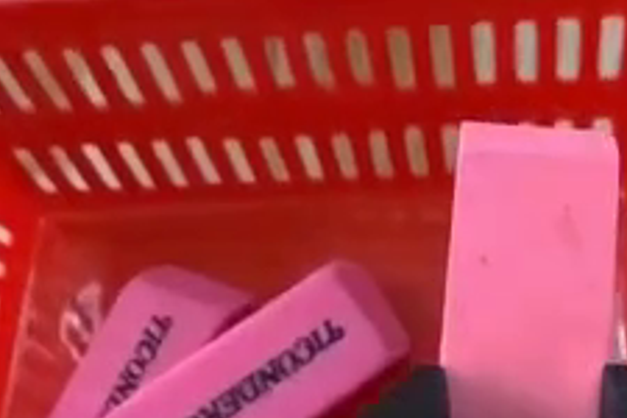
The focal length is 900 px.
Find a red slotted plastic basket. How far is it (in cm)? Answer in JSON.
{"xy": [34, 137], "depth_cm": 16.8}
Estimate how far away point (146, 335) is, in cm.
16.3
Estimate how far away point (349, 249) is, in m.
0.178
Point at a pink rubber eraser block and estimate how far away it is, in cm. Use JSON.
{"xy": [536, 174], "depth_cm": 11.2}
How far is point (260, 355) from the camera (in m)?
0.153
